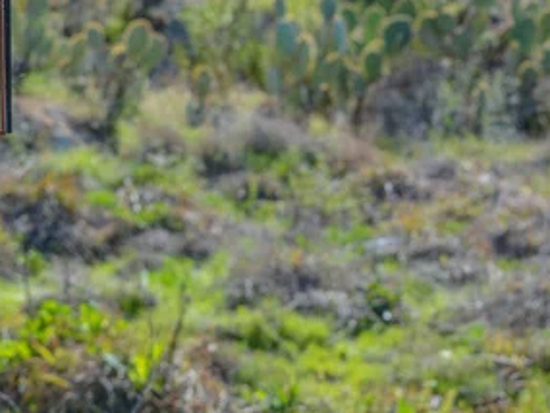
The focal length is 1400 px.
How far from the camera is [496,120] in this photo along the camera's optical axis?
9343mm

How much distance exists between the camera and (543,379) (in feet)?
17.6

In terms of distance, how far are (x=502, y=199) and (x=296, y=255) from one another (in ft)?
5.42

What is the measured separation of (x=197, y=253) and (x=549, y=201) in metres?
1.90

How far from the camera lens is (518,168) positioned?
328 inches

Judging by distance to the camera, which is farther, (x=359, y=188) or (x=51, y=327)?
(x=359, y=188)

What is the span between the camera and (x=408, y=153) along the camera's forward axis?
8.69 m

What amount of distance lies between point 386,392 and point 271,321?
0.92 m

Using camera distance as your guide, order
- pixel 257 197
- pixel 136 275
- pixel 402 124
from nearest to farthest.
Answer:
pixel 136 275 < pixel 257 197 < pixel 402 124

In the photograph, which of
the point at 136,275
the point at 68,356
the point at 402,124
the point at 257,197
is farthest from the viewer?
the point at 402,124

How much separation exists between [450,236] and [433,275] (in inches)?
20.2

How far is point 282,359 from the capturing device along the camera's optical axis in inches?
219

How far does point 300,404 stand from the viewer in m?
5.06

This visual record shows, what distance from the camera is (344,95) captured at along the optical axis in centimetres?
924

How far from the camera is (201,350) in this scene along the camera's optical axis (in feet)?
17.9

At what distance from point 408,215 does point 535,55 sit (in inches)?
117

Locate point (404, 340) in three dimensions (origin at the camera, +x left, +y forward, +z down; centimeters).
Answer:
(-53, 575, 55)

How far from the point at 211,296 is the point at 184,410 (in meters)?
1.34

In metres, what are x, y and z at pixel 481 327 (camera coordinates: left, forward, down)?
(-0.85, 5.84, 0.50)

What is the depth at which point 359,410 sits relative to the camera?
16.2ft

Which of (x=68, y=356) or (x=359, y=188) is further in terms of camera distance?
(x=359, y=188)

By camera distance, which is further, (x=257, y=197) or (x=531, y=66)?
(x=531, y=66)

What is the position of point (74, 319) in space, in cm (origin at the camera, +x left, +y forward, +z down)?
(77, 537, 44)
